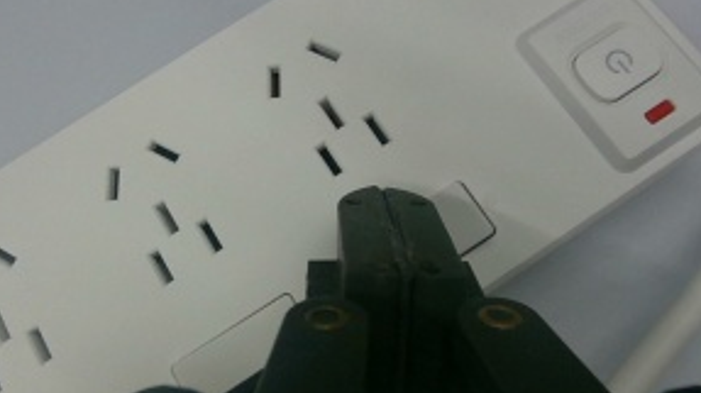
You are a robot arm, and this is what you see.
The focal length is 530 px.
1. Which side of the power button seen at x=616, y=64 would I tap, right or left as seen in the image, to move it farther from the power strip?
left
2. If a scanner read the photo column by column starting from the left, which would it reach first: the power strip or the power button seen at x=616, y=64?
the power strip
